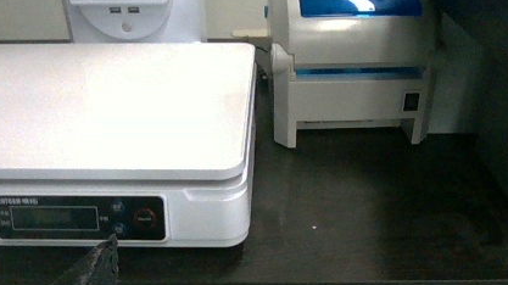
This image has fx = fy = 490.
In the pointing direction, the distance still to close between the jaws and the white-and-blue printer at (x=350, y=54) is 40.1 centimeters.
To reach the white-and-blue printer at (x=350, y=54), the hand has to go right.
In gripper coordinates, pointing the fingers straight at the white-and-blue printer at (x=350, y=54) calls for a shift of 6.9 centimeters to the right and 10.1 centimeters down.
